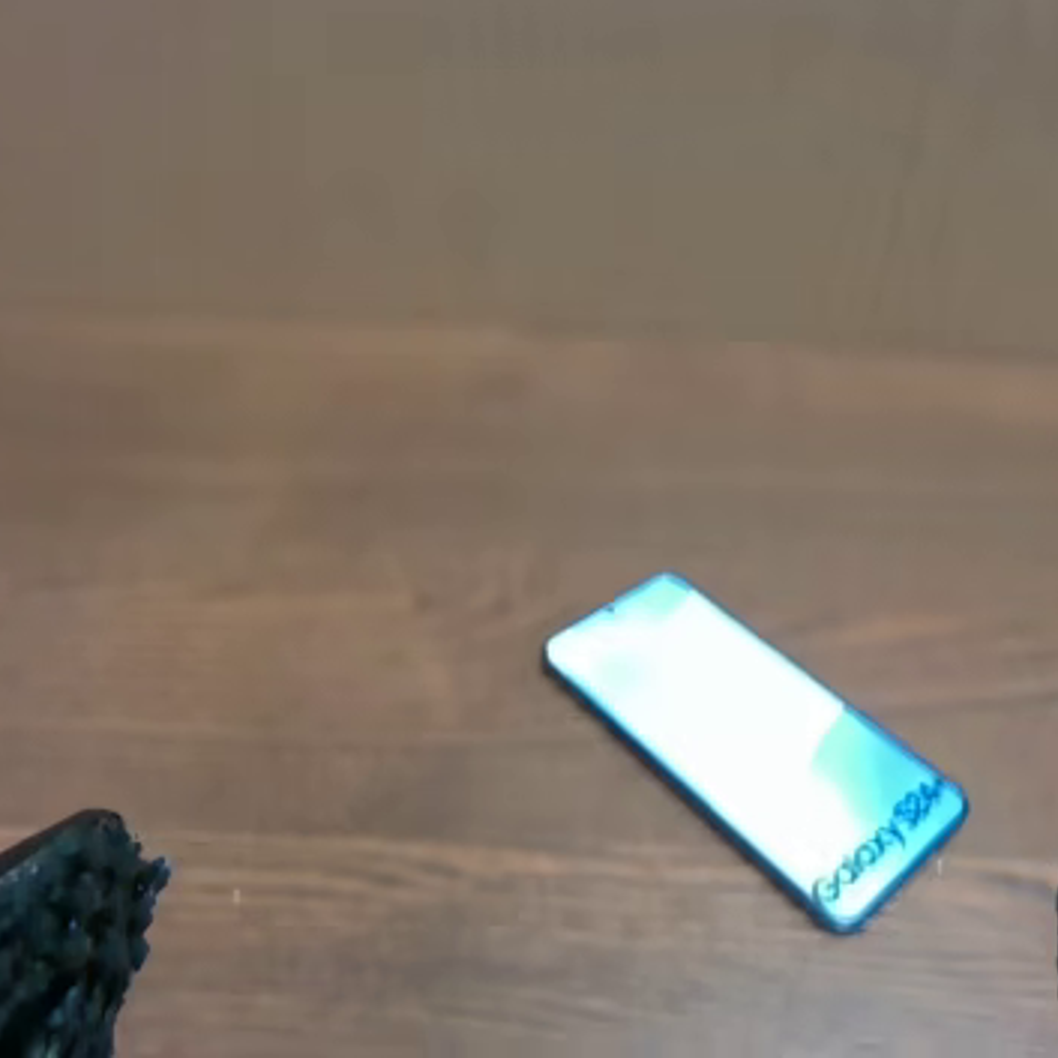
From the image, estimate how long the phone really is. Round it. Estimated 16 cm.
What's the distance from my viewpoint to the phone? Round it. I'd estimate 34 cm.
